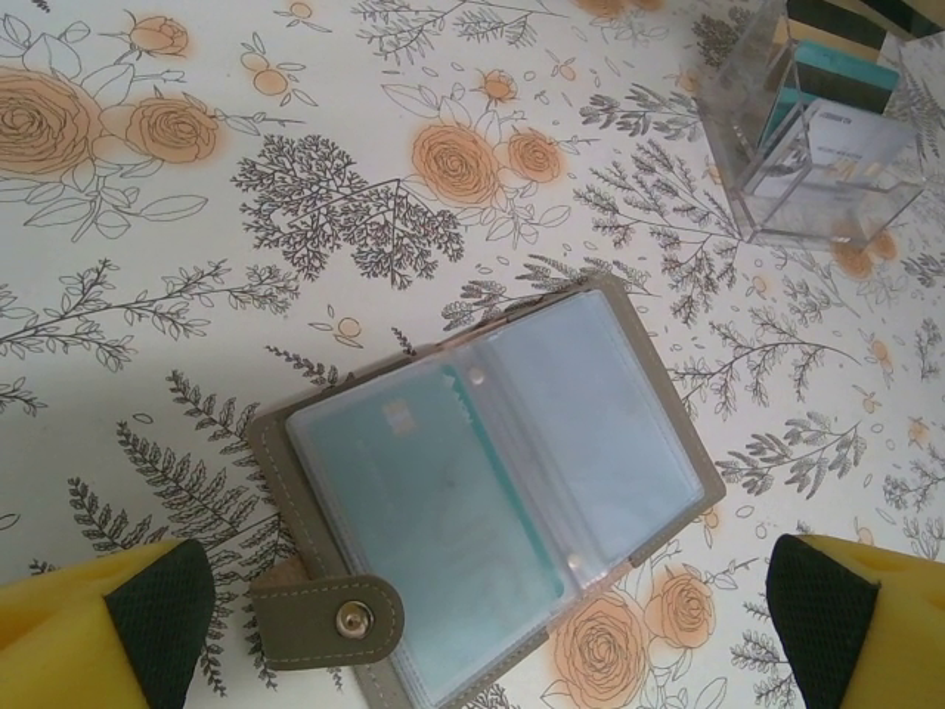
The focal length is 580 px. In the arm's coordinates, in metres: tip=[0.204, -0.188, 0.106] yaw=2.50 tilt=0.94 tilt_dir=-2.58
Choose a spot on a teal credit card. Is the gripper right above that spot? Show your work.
Teal credit card: pixel (405, 468)
Spot straight below the gripper: (380, 579)
Error right in the picture ≈ 0.011 m
Error up in the picture ≈ 0.032 m
Picture right, in the arm's axes = (cos(yaw), sin(yaw)) = (cos(2.50), sin(2.50)) = (-0.801, 0.598)
Picture up, in the arm's axes = (-sin(yaw), cos(yaw)) = (-0.598, -0.801)
Move = error right * picture right + error up * picture up = 0.011 * (-0.801, 0.598) + 0.032 * (-0.598, -0.801) = (-0.028, -0.019) m
Goal = tip + move = (0.204, -0.188) + (-0.028, -0.019) = (0.176, -0.207) m
Length of the move = sqrt((-0.028)^2 + (-0.019)^2) = 0.034 m
Lined up (within 0.02 m)? 0.034 >= 0.02, so no
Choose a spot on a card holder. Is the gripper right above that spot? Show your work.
Card holder: pixel (496, 468)
Spot straight below the gripper: (380, 579)
Error right in the picture ≈ 0.043 m
Error up in the picture ≈ 0.035 m
Picture right, in the arm's axes = (cos(yaw), sin(yaw)) = (cos(2.50), sin(2.50)) = (-0.801, 0.598)
Picture up, in the arm's axes = (-sin(yaw), cos(yaw)) = (-0.598, -0.801)
Move = error right * picture right + error up * picture up = 0.043 * (-0.801, 0.598) + 0.035 * (-0.598, -0.801) = (-0.055, -0.002) m
Goal = tip + move = (0.204, -0.188) + (-0.055, -0.002) = (0.149, -0.190) m
Length of the move = sqrt((-0.055)^2 + (-0.002)^2) = 0.055 m
Lined up (within 0.02 m)? 0.055 >= 0.02, so no
